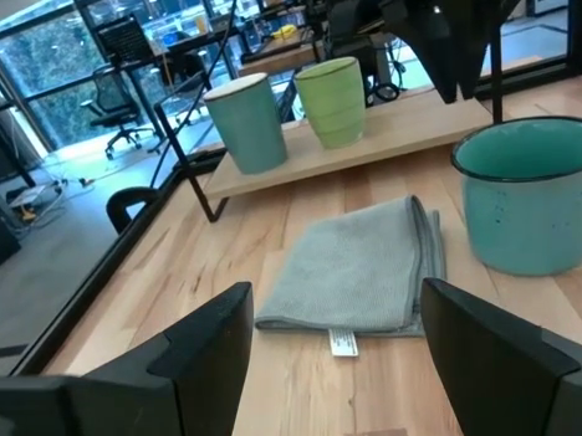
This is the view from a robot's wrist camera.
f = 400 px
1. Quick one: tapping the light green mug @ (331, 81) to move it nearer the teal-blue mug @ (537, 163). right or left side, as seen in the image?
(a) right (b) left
(b) left
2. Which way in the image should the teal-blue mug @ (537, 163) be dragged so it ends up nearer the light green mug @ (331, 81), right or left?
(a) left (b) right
(a) left
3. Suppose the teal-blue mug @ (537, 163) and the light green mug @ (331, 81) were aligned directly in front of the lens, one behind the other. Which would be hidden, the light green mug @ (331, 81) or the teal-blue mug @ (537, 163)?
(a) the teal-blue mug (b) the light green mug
(b) the light green mug
